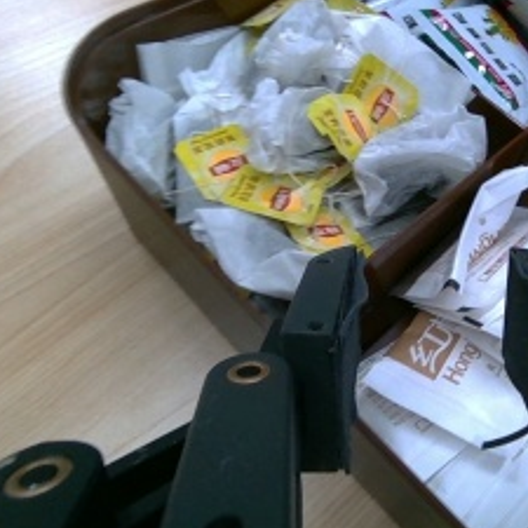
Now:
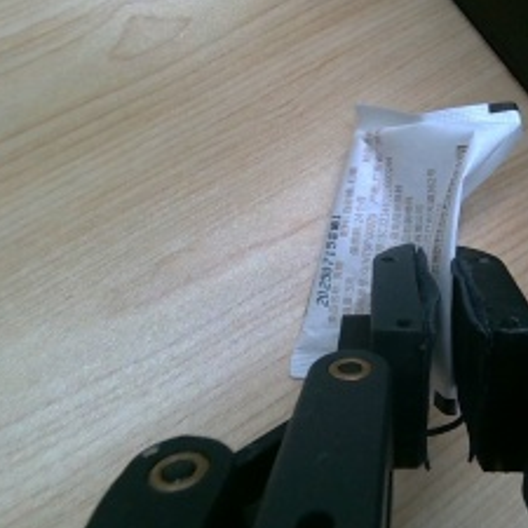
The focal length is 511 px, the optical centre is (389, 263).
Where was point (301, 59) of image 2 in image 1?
[56, 357]
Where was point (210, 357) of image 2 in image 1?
out of view
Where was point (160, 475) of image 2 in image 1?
on the gripper
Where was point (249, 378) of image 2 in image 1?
out of view
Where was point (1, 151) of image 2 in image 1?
out of view
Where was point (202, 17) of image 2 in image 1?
out of view
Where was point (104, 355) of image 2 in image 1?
out of view
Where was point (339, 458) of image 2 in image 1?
on the gripper
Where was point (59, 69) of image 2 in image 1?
out of view
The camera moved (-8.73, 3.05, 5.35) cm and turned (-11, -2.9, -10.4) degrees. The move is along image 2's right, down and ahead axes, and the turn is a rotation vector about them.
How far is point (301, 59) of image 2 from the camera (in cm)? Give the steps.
Match in image 1: (56, 357)
Lens distortion: small
Corrected for the turn = (56, 357) rotated by (11, 2.9, 10.4) degrees = (91, 200)
Shift in x = 91 - 301 = -210 px
Pixels from centre = 91 - 389 = -298 px
Depth = (focal length * move right - pixels from centre * move ahead) / shift = (511 * (-8.73) - (-298) * 5.35) / (-210) = (-4461.03 - (-1594.3)) / (-210) = -2866.73 / (-210) = 13.7 cm
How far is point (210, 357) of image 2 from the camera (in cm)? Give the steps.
Match in image 1: out of view, so can't triangulate
Depth by eye ≈ 10.9 cm
